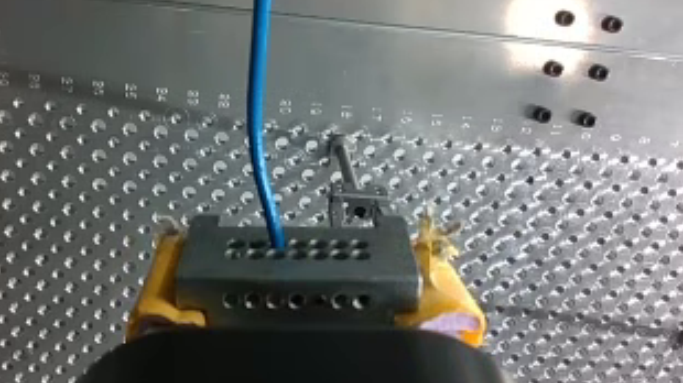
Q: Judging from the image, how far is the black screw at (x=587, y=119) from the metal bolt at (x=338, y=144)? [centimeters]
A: It comes to 16.3 centimeters.
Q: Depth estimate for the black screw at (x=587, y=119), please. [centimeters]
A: Close to 43.2 centimeters.
